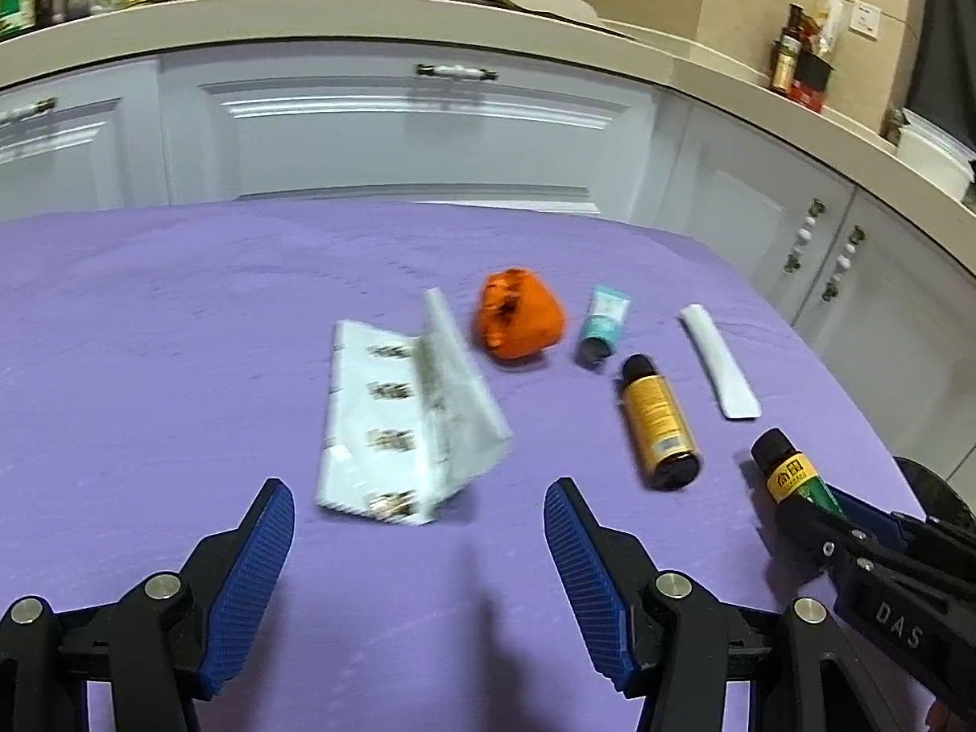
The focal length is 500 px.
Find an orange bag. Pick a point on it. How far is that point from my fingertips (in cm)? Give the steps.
Where the fingertips would meet: at (421, 495), depth ≈ 13.1 cm
Orange bag: at (519, 319), depth ≈ 23.1 cm
Forward = object depth - fingertip depth = 23.1 - 13.1 = 10.0 cm
Right of the fingertips ≈ 4.6 cm
Down from the fingertips ≈ -5.7 cm
Straight-line distance = √(forward² + right² + down²) = √(10.0² + 4.6² + (-5.7)²) = 12.4 cm
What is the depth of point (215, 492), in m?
0.17
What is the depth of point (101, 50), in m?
0.42
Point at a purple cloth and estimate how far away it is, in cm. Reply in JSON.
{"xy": [67, 399], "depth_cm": 19.6}
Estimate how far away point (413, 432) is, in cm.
20.4
